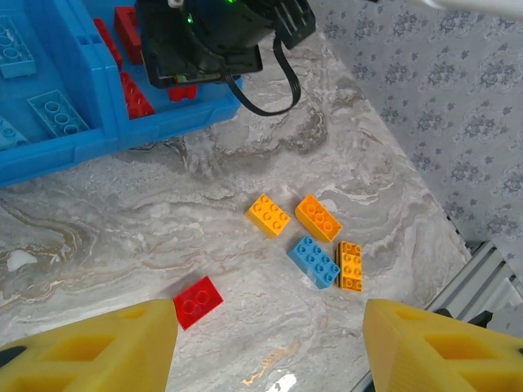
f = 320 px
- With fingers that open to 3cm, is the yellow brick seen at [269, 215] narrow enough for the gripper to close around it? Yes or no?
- no
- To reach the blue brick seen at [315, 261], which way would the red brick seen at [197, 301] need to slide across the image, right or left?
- right
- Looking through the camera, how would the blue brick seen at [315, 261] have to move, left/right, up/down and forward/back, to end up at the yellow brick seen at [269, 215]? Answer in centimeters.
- 5.6cm to the left, 5.8cm up and 0.3cm back
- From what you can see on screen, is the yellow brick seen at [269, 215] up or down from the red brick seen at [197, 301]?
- up
